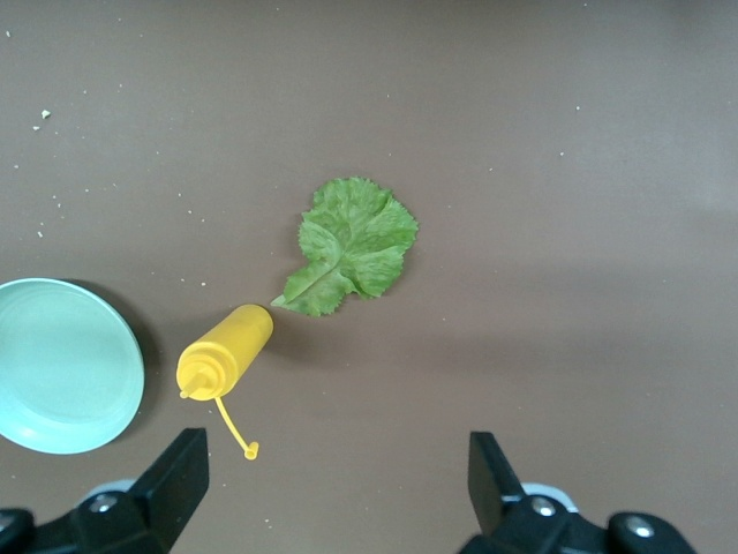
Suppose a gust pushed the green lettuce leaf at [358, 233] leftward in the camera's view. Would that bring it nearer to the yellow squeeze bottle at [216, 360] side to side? yes
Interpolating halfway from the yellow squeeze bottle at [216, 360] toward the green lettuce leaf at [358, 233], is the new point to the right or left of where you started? right
